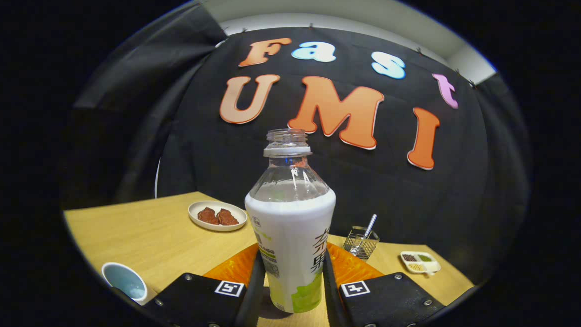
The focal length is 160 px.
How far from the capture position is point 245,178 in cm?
68.7

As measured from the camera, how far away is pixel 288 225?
0.078 m

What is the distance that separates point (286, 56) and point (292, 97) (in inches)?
14.07

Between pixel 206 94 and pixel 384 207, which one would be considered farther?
pixel 206 94

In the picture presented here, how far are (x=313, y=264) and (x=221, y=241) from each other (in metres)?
0.382

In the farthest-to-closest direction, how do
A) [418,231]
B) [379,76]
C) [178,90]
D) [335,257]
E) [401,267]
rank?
[178,90], [379,76], [418,231], [401,267], [335,257]

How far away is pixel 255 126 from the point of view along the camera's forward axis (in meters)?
0.691

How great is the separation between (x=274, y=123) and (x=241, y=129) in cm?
16.6

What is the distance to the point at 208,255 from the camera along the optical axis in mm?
288

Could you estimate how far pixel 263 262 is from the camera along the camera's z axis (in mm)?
100

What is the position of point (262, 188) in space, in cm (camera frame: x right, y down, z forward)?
(-1.5, 1.6, 9.0)

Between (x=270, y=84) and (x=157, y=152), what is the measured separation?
2.707ft

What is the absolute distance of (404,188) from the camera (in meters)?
0.526

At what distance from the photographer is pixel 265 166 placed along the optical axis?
2.178ft

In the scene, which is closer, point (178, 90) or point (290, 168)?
point (290, 168)

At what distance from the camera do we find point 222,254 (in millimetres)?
309

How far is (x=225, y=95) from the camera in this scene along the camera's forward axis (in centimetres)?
77.0

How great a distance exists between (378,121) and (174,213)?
85.1cm

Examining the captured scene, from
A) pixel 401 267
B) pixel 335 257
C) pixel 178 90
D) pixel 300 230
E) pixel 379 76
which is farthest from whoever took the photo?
pixel 178 90

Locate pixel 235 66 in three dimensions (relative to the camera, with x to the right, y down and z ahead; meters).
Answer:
(-0.332, -0.682, 0.793)

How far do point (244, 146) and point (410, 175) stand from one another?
0.706 metres

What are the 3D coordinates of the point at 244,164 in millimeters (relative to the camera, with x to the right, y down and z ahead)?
(-199, 0, 693)

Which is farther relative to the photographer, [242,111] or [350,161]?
[242,111]
